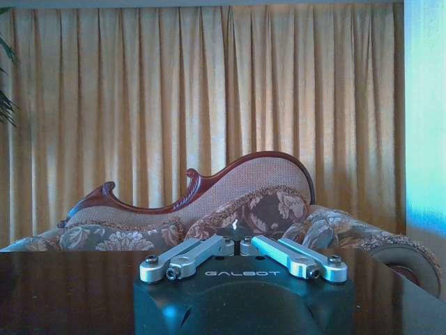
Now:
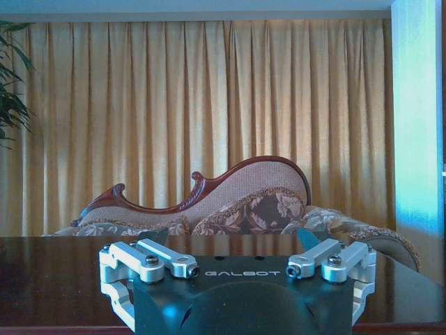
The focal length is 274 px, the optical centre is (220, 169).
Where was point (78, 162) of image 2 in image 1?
[68, 158]
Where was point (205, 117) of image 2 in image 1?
[202, 110]
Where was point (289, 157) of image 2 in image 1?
[291, 152]
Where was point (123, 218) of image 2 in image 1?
[112, 219]
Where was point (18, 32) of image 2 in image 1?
[1, 20]
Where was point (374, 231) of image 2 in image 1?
[389, 238]
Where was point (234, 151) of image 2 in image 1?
[233, 147]
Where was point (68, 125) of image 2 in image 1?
[57, 119]
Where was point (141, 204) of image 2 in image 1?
[134, 203]
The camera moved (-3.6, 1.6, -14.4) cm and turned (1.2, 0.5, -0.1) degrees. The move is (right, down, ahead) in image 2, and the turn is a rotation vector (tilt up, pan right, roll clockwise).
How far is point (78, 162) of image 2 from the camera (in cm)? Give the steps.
In image 1: (68, 158)
Lens distortion: small
With the camera's turn undone = (68, 158) rotated by (-1.2, -0.5, 0.1) degrees = (65, 163)
Shift in x = 65 − 78 = -13 px
Pixels from centre = 65 − 220 = -155 px
Depth = (focal length × move right − pixels from centre × move ahead) ÷ shift = (274 × (-3.6) − (-155) × (-14.4)) ÷ (-13) = (-986.4 − 2232) ÷ (-13) = -3218.4 ÷ (-13) = 247.6 cm
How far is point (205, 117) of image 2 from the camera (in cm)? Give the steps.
In image 1: (202, 110)
Lens distortion: small
With the camera's turn undone = (202, 110) rotated by (-1.2, -0.5, 0.1) degrees = (200, 116)
Shift in x = 200 − 205 = -5 px, too small to triangulate
Estimated depth ≈ 250.1 cm
